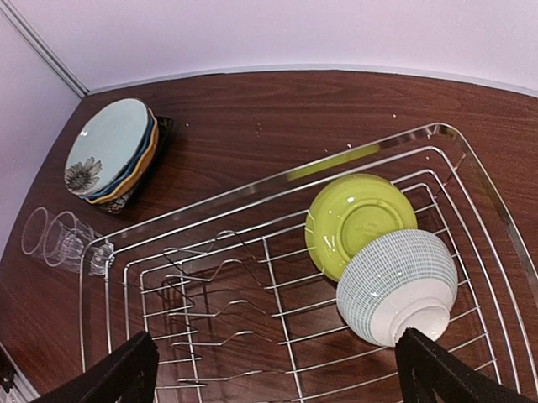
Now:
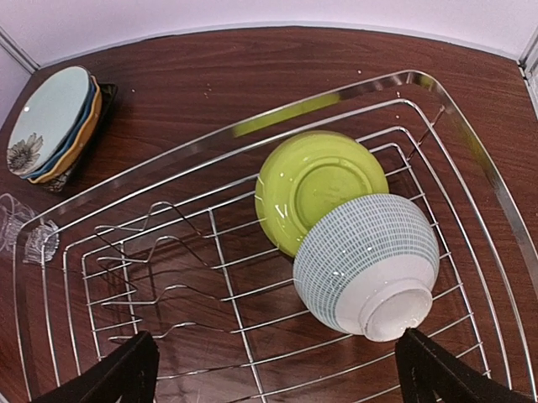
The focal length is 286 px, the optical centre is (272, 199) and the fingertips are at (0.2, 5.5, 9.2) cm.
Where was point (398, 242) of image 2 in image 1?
[423, 268]
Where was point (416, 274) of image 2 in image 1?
[437, 294]
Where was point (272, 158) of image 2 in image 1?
[321, 197]
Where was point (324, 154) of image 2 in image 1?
[365, 196]
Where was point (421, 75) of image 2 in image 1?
[446, 127]
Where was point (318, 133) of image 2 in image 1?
[360, 176]
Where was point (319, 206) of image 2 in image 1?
[360, 238]
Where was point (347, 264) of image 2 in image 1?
[382, 286]
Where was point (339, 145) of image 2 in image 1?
[377, 188]
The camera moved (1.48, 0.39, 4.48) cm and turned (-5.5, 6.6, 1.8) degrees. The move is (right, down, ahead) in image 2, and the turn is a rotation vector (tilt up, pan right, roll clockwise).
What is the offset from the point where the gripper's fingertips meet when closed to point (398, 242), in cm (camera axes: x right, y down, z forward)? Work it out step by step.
Match in image 1: (423, 268)
Lens distortion: too large to triangulate
Depth: about 15.4 cm
Right of the camera: about 7.3 cm
Down from the camera: about 2.5 cm
Offset = (right, down, depth) - fingertips = (7.3, 2.5, 15.4) - (0.2, 5.5, 9.2) = (7.1, -3.0, 6.2) cm
Is that point where the fingertips would close? no
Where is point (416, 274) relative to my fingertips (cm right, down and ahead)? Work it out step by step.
Match in image 1: (437, 294)
Lens distortion: too large to triangulate
Depth: about 14.8 cm
Right of the camera: about 8.3 cm
Down from the camera: about 4.3 cm
Offset = (right, down, depth) - fingertips = (8.3, 4.3, 14.8) - (0.2, 5.5, 9.2) = (8.1, -1.2, 5.6) cm
Is that point where the fingertips would close? no
